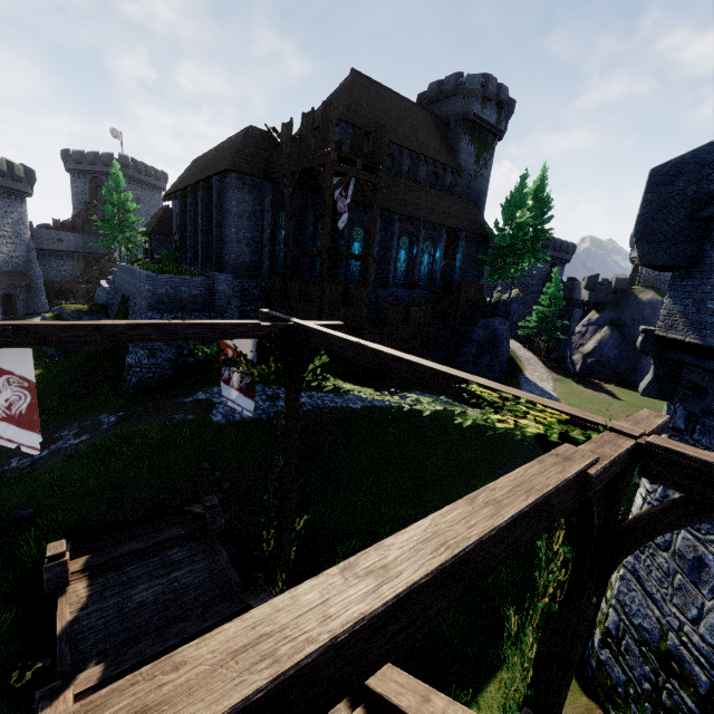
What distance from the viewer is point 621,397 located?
33.4 meters

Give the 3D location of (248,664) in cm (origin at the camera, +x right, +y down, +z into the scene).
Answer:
(-32, 92, 106)

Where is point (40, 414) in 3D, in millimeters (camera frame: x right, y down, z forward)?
(-15019, 2728, 16953)

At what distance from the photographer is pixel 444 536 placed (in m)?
1.68

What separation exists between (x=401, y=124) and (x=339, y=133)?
7.66m

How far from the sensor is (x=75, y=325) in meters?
5.37

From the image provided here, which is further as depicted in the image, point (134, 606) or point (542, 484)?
point (134, 606)

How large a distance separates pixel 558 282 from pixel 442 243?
2129 centimetres

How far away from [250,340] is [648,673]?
1036 centimetres

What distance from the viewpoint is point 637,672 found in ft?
23.7

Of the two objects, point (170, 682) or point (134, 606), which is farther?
point (134, 606)

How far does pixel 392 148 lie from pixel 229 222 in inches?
671

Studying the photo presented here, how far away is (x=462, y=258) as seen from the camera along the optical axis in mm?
34531

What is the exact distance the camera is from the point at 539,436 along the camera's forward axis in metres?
3.89

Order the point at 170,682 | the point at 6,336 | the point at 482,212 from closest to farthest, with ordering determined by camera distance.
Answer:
1. the point at 170,682
2. the point at 6,336
3. the point at 482,212

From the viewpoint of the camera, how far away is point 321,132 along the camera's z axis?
16609 millimetres

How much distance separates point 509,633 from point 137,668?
8940 millimetres

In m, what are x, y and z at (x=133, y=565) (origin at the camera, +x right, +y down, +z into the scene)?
(-4.83, 4.49, 7.70)

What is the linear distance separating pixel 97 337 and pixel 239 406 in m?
3.17

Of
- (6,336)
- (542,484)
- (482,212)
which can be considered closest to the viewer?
(542,484)

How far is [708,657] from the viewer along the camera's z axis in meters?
5.81

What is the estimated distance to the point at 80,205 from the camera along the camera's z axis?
60.3 m

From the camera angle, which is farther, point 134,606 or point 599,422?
point 134,606
